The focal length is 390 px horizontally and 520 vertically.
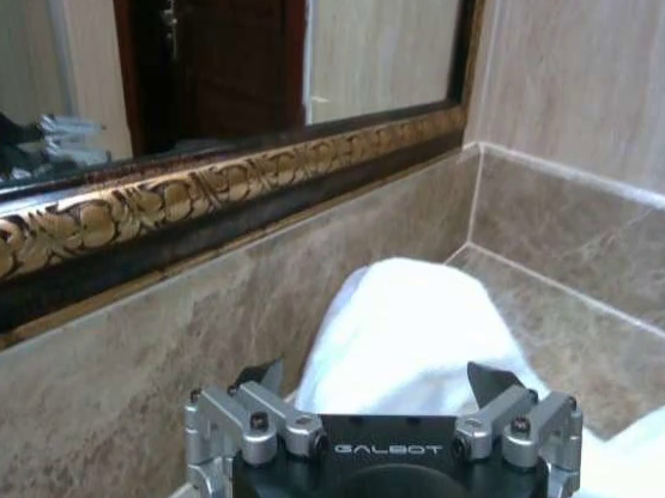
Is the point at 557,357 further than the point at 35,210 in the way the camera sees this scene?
Yes

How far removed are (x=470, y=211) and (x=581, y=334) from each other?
187 mm

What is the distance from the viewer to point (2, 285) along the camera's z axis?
170 millimetres

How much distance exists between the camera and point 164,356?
238 millimetres

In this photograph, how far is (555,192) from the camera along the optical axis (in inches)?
19.25

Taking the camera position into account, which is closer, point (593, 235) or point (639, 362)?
point (639, 362)

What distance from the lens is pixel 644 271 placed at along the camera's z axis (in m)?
0.440

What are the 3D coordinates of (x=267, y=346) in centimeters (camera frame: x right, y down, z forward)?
(-4.8, 5.5, 29.8)

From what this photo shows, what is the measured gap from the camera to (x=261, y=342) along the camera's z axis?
0.293 meters

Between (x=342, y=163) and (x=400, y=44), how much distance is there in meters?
0.355

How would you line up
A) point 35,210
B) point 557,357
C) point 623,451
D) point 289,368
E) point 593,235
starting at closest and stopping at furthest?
1. point 35,210
2. point 623,451
3. point 289,368
4. point 557,357
5. point 593,235

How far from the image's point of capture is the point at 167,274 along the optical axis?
22.9cm

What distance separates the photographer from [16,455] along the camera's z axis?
0.192m

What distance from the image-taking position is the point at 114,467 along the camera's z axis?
22.8 centimetres

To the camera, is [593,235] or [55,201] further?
[593,235]

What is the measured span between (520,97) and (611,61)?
105 mm

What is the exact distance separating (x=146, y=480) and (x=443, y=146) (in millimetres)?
368

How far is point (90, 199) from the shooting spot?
7.25 inches

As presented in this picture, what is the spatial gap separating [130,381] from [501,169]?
0.481 metres

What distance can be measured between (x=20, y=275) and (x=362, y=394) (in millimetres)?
171

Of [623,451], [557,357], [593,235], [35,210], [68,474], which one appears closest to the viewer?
[35,210]

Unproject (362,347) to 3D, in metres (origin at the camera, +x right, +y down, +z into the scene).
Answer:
(0.020, 0.048, 0.255)

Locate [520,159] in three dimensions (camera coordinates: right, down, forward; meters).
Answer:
(0.256, -0.091, 0.513)
